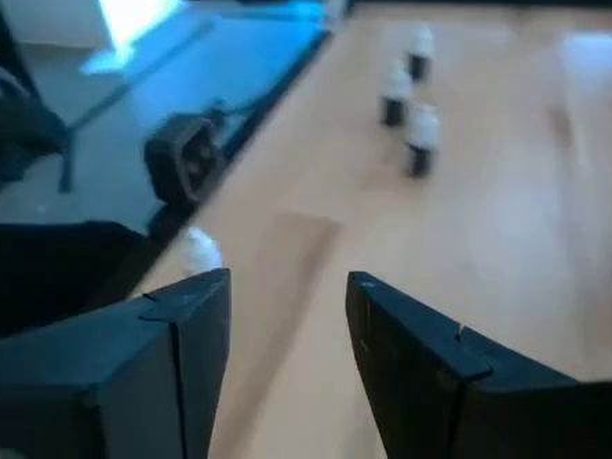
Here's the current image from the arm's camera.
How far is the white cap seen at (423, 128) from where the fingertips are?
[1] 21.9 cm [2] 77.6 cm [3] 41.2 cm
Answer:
1
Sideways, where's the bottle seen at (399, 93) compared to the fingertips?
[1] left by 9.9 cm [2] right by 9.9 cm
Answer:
2
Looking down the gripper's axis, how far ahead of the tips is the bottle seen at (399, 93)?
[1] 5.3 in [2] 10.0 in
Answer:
2
